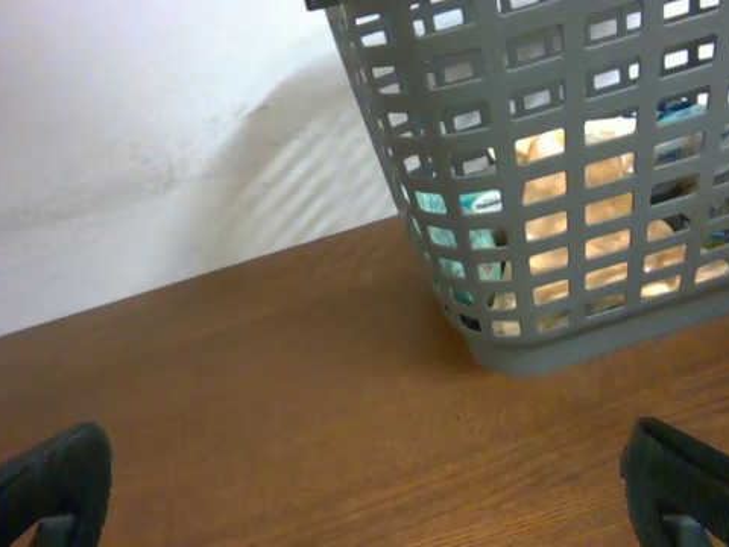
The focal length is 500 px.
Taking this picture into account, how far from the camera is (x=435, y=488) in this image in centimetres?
28.3

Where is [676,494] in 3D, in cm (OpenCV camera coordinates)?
(5.0, 3.5, 7.6)

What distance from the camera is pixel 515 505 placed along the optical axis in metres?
0.26

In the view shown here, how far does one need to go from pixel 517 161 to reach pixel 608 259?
0.09m

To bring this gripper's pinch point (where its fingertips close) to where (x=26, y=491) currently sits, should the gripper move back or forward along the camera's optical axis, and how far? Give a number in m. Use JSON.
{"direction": "back", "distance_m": 0.021}

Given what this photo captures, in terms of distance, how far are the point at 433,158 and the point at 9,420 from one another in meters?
0.47

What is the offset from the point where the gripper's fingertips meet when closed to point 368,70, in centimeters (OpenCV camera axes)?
(-0.1, -13.0, 13.7)

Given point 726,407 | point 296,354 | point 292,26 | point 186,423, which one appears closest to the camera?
point 726,407

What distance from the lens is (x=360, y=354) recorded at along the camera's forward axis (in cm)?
40.7

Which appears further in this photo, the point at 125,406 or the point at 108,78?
the point at 108,78

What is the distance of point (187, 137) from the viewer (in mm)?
560

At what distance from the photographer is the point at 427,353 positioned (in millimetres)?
386

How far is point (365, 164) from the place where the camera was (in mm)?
597

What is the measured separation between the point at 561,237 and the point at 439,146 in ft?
0.28

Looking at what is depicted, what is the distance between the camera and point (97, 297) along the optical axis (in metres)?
0.64

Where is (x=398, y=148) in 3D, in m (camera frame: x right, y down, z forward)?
(0.018, -0.066, 0.258)

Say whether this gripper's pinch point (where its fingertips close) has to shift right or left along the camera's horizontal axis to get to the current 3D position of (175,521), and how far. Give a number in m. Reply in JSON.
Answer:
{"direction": "left", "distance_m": 0.122}

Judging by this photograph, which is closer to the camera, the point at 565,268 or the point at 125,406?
the point at 565,268

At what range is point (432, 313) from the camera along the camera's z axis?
43.1cm

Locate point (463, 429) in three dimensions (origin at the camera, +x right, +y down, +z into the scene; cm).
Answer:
(6.4, 10.0, 31.3)

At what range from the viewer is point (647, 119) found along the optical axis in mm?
229

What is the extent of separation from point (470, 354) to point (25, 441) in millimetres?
387

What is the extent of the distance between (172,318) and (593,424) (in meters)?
0.45

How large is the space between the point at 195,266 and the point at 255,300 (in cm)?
13.9

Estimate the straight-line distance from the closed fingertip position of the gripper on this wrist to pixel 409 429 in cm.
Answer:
24.2

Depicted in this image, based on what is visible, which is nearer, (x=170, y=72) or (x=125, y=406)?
(x=125, y=406)

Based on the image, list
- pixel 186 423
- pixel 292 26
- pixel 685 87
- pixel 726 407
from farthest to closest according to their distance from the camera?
pixel 292 26, pixel 186 423, pixel 726 407, pixel 685 87
